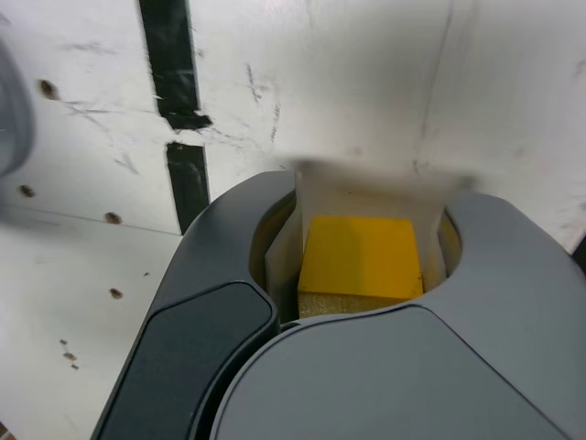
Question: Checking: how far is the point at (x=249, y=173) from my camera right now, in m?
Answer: about 0.160 metres

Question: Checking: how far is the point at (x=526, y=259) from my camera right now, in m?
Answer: about 0.072 metres

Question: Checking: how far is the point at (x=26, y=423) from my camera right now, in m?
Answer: about 0.406 metres

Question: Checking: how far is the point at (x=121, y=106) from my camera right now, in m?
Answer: about 0.152 metres

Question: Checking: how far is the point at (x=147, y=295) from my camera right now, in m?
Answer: about 0.227 metres

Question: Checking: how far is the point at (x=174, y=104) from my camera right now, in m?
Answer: about 0.147 metres

